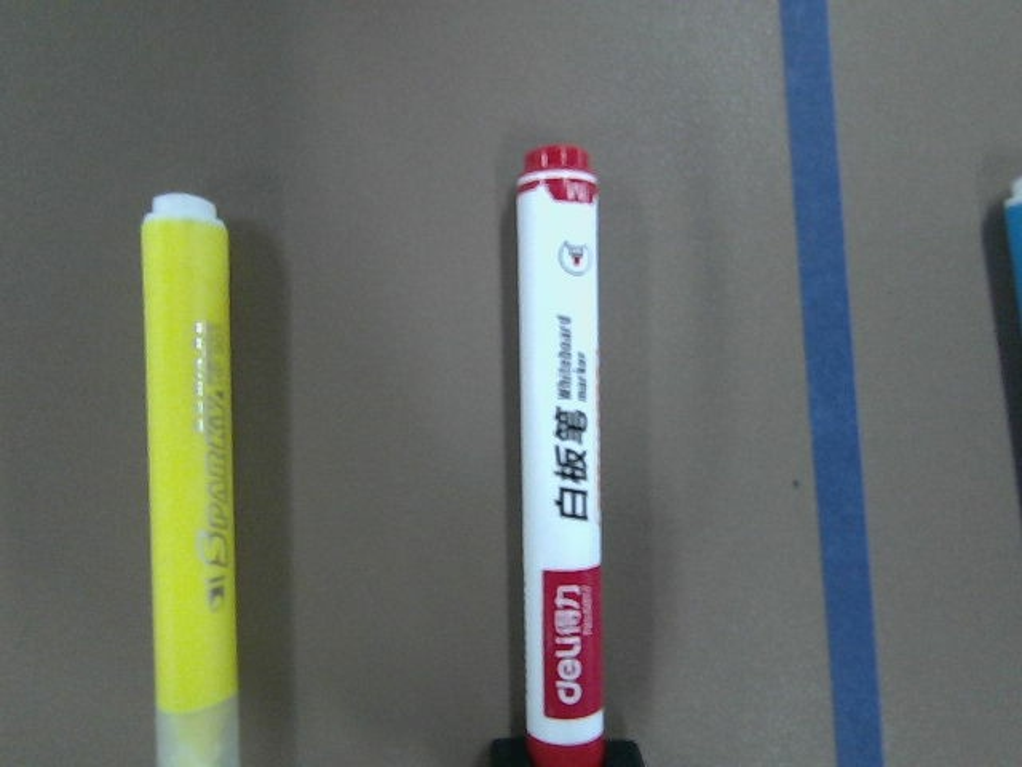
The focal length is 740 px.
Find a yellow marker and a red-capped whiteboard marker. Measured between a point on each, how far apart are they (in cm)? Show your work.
Yellow marker: at (182, 230), depth ≈ 14.2 cm
Red-capped whiteboard marker: at (559, 312), depth ≈ 13.8 cm
Difference in the image plane ≈ 7.4 cm
Depth difference = 14.2 - 13.8 = 0.4 cm
Total distance = √(difference in the image plane² + depth difference²) = √(7.4² + 0.4²) = 7.4 cm
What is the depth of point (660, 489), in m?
0.156
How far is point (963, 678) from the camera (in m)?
0.157
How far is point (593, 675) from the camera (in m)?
0.142
